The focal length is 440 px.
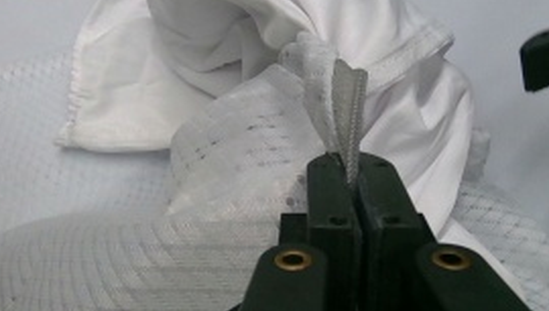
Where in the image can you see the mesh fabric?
(348, 98)

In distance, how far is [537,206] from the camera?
219 mm

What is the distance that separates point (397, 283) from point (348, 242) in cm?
1.1

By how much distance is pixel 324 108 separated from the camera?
13.8 centimetres

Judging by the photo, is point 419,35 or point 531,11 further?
point 531,11

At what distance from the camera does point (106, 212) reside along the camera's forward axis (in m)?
0.217

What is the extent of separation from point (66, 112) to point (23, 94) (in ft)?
0.111

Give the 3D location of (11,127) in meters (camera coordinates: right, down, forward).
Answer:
(-0.148, -0.016, 0.258)

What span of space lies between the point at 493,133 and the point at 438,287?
0.221 meters

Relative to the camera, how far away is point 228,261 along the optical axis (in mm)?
154

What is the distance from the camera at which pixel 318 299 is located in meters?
0.062

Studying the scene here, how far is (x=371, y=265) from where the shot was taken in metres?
0.078

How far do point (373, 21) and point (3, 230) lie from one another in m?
0.194

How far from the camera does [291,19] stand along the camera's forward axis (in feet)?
0.585

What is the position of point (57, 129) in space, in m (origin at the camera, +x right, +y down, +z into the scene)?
(-0.122, -0.015, 0.257)

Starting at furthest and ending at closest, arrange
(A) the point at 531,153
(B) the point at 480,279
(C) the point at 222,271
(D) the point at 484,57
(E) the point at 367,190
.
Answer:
1. (D) the point at 484,57
2. (A) the point at 531,153
3. (C) the point at 222,271
4. (E) the point at 367,190
5. (B) the point at 480,279

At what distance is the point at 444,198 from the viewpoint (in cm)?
17.3

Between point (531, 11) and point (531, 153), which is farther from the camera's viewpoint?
point (531, 11)
